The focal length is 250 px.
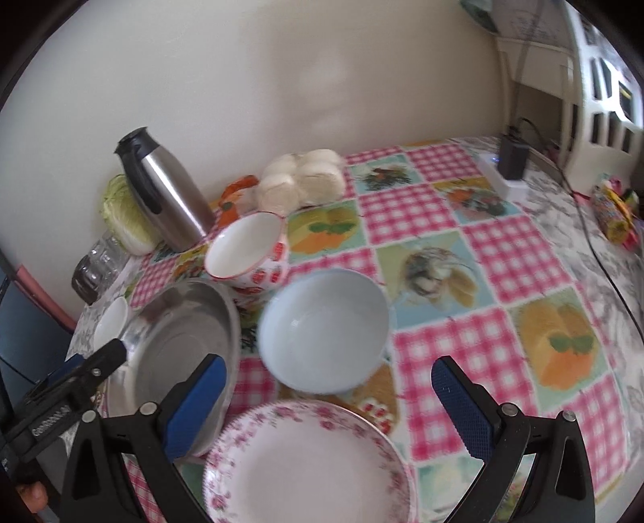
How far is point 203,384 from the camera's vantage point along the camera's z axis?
0.276 feet

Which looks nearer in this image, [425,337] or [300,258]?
[425,337]

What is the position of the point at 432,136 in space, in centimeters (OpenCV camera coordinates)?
(26.1, -36.0, 49.0)

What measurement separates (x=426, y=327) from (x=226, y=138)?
0.562 metres

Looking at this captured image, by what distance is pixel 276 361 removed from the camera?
0.200m

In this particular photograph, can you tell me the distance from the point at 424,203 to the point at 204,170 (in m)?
0.518

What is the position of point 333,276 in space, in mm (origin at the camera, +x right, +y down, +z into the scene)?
(6, -6, 234)

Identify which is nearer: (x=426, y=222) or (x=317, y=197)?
(x=426, y=222)

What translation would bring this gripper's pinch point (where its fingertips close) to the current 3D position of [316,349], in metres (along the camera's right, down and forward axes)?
(-0.010, 0.024, 0.092)

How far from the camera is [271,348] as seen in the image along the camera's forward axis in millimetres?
209

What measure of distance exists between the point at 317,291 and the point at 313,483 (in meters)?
0.181

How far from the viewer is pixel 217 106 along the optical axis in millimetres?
407

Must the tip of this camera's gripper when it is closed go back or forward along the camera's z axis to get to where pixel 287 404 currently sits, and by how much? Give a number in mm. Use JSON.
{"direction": "forward", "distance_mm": 62}

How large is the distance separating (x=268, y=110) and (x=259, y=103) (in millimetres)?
27

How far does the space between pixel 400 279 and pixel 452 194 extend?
0.183 metres

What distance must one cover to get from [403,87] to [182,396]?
2.041 feet

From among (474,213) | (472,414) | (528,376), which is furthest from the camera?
(474,213)

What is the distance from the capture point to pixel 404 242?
301 millimetres

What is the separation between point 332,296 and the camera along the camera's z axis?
9.34 inches

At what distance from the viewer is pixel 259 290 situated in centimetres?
29.5

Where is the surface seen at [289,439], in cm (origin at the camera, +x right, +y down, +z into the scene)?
(-3.4, 14.0, 19.0)

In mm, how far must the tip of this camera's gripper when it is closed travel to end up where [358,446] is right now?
107

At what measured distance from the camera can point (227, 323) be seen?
247 millimetres

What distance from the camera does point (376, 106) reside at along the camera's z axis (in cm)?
44.2

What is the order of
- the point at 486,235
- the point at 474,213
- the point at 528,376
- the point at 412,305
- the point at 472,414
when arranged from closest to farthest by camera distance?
the point at 472,414 < the point at 528,376 < the point at 412,305 < the point at 486,235 < the point at 474,213

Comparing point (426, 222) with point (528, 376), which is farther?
point (426, 222)

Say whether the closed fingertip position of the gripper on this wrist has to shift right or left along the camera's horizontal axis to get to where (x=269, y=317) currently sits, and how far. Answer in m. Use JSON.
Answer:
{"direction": "left", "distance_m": 0.053}
